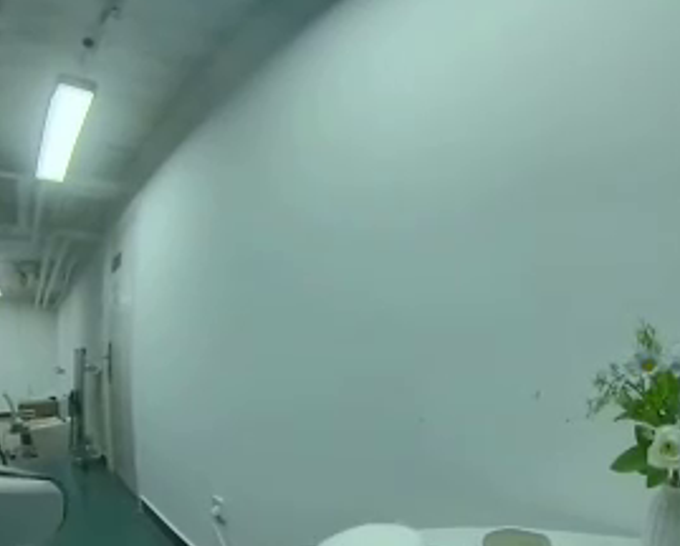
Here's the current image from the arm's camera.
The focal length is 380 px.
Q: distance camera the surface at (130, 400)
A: Somewhere near 227.9 centimeters.
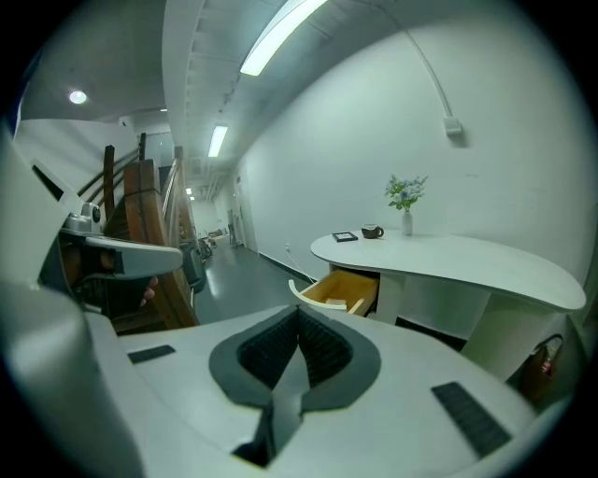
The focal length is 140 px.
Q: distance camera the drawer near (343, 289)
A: Somewhere near 66.4 centimeters.
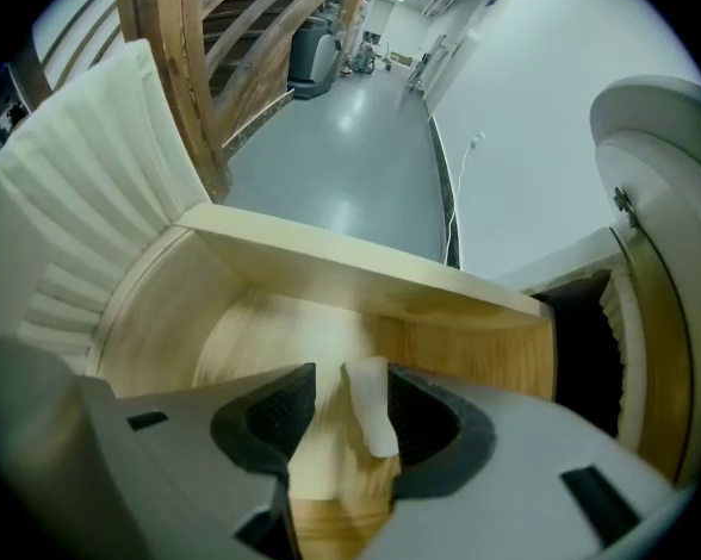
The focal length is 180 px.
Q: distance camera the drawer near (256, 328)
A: Somewhere near 14.7 centimeters.
